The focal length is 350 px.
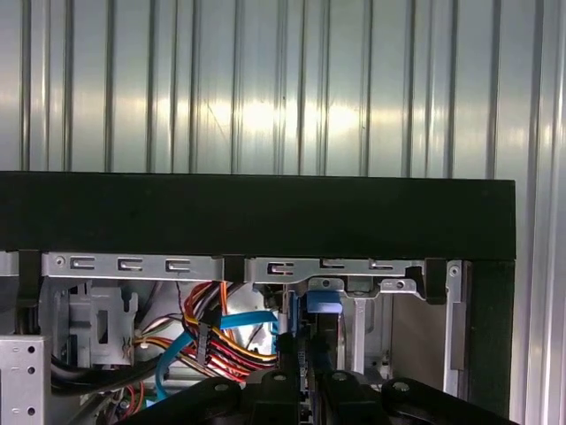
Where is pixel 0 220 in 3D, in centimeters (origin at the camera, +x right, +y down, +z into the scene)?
(-12.7, 0.2, 15.6)

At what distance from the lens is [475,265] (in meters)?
0.15

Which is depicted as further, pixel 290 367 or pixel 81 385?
pixel 81 385

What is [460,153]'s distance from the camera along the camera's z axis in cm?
32.8

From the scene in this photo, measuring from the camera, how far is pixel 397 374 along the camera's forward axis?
12.08 inches

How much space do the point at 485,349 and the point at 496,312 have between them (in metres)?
0.02

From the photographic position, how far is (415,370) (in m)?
0.26

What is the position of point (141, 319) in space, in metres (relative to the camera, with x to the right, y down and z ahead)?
(-0.130, 0.094, 0.320)

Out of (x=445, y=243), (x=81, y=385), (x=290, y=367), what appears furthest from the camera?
(x=81, y=385)

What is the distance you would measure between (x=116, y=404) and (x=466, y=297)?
30.0 centimetres

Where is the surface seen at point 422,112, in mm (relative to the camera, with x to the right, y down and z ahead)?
(131, -99, 328)

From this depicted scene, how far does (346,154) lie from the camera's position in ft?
1.08

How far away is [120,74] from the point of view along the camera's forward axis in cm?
32.6

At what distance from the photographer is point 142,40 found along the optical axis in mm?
325

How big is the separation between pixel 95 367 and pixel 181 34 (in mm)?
300

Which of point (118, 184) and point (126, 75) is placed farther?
point (126, 75)

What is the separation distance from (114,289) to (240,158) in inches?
6.10

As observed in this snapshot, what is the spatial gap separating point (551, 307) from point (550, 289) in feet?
0.06

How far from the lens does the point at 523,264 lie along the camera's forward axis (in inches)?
12.89

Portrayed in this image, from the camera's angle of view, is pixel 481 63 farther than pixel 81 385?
Yes

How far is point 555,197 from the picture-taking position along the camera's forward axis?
1.065ft

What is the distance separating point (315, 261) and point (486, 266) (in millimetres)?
77

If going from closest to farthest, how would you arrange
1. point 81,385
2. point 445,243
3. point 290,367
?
point 290,367, point 445,243, point 81,385
